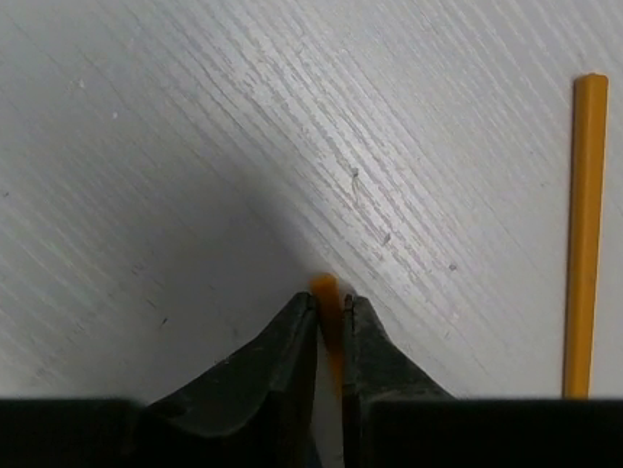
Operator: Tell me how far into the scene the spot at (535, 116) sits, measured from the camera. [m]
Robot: The depth is 0.150 m.
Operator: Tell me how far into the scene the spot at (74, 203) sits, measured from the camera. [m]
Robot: The depth is 0.143 m.
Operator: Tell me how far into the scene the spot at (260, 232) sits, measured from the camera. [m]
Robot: The depth is 0.147 m.
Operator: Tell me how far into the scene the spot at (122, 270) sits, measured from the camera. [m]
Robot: The depth is 0.145 m.
